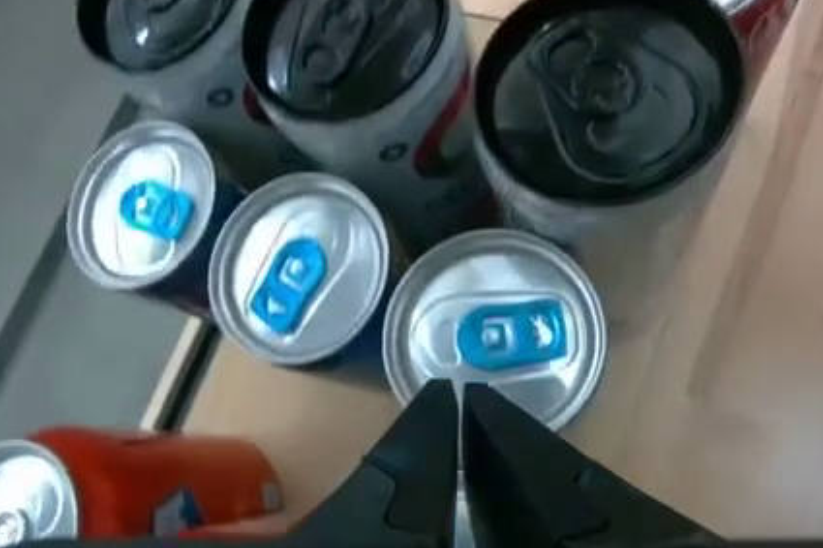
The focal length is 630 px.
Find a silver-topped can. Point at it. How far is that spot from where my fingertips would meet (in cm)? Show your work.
Where the fingertips would meet: pixel (458, 408), depth ≈ 11.0 cm
Silver-topped can: pixel (496, 322), depth ≈ 14.5 cm
Forward = object depth - fingertip depth = 14.5 - 11.0 = 3.5 cm
Right of the fingertips ≈ 1.2 cm
Down from the fingertips ≈ -1.4 cm
Distance = √(forward² + right² + down²) = √(3.5² + 1.2² + (-1.4)²) = 4.0 cm
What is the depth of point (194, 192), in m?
0.18
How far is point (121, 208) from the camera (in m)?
0.18
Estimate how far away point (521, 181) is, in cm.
13.0
